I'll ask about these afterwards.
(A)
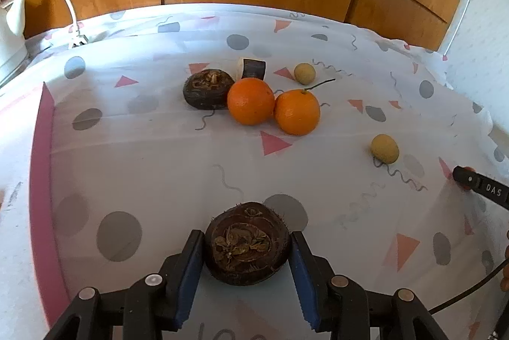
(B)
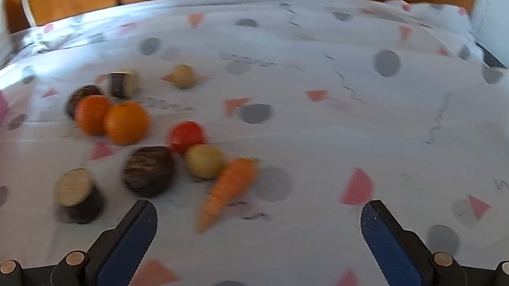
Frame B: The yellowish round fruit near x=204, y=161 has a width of 3.0 cm.
